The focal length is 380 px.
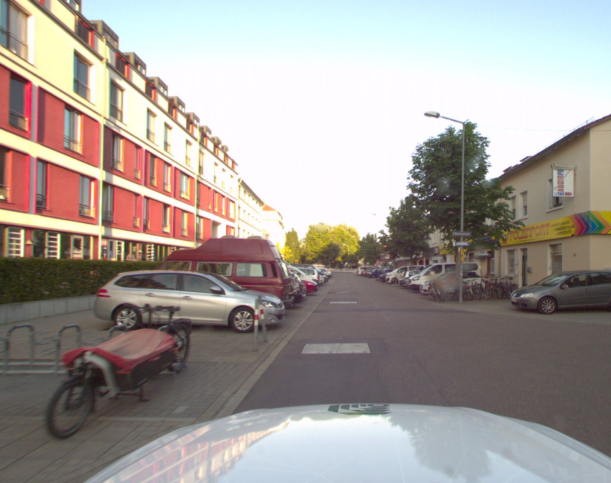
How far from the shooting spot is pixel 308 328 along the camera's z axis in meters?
9.96

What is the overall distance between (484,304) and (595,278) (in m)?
4.31

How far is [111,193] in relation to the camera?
26956 mm

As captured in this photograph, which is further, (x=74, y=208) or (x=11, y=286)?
(x=74, y=208)

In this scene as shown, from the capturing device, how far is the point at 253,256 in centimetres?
1206

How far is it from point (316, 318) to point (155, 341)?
25.6 ft

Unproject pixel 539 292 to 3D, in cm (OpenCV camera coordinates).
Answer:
(828, 175, 1218)

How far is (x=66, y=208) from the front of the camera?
22.7 m

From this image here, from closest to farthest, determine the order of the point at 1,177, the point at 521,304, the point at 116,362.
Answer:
1. the point at 116,362
2. the point at 521,304
3. the point at 1,177

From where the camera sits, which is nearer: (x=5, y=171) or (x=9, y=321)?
(x=9, y=321)

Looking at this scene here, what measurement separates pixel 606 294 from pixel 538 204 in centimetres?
969

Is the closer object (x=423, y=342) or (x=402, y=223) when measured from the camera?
(x=423, y=342)

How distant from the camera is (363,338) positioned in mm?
8242

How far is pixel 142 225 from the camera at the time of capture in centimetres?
3027

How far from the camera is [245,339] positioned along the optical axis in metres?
8.41

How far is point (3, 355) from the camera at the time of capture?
7037 mm

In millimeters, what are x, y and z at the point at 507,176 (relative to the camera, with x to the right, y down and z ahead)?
(13533, -4273, 23614)

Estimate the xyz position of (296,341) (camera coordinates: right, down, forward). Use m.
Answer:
(-0.14, 2.18, 8.25)

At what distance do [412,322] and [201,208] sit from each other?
3467cm

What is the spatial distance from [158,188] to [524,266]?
28316 mm

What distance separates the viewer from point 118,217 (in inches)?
1078

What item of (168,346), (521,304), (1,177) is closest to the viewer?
(168,346)

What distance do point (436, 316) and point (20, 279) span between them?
1195cm
